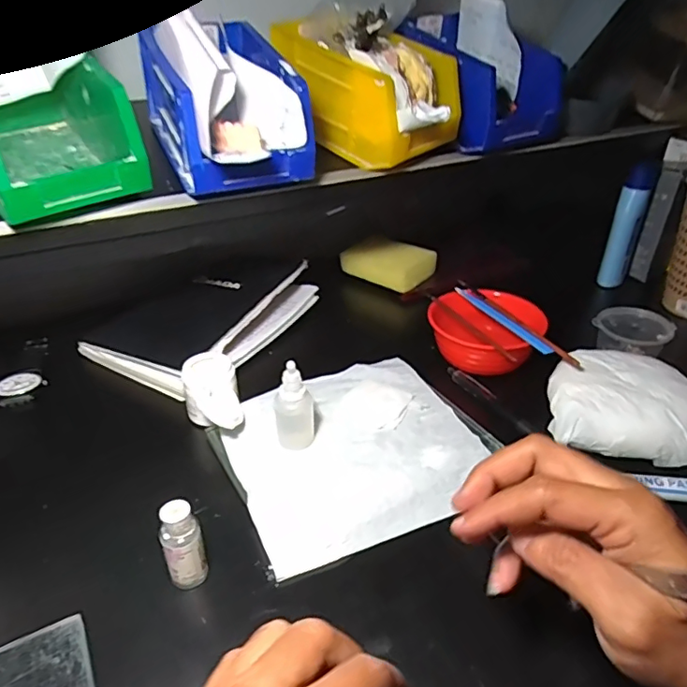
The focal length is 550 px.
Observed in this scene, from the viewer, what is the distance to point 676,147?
67.0 cm

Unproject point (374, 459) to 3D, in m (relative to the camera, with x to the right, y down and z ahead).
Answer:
(0.024, 0.090, 0.425)

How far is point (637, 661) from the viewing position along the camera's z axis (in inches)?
8.92

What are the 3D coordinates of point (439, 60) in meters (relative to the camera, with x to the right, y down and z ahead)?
(0.087, -0.256, 0.494)

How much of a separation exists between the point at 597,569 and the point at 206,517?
0.262 meters

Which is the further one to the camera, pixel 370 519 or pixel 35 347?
pixel 35 347

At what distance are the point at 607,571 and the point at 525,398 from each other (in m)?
0.299

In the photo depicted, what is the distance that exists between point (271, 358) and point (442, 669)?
0.339 meters

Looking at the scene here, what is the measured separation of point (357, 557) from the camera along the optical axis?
0.367 m

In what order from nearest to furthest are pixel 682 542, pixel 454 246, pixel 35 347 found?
pixel 682 542 < pixel 35 347 < pixel 454 246

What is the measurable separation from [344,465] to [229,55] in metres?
0.332

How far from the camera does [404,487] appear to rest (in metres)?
0.401

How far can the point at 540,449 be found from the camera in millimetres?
283

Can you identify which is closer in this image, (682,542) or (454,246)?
(682,542)

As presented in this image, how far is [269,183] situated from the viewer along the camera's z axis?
1.428 feet

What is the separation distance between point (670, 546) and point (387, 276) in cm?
47.6

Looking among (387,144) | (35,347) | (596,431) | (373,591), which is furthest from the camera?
(35,347)

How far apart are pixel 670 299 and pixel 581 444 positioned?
1.000 feet

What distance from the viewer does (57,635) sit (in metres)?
0.315

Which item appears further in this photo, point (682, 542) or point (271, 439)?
point (271, 439)

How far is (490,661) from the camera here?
30.9 centimetres

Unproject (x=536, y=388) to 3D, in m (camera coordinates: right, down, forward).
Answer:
(0.185, 0.043, 0.522)

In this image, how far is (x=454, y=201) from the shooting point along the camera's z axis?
70.9cm
